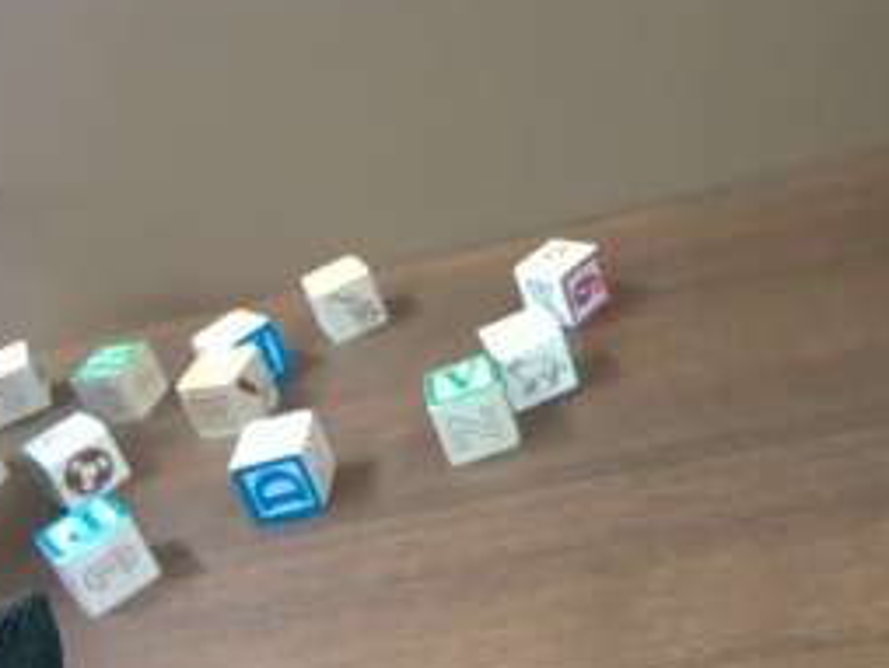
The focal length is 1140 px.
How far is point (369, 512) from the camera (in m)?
0.445
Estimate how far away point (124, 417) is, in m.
0.564
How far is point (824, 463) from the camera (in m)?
0.400
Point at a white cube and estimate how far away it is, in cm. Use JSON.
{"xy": [96, 547], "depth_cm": 42.2}
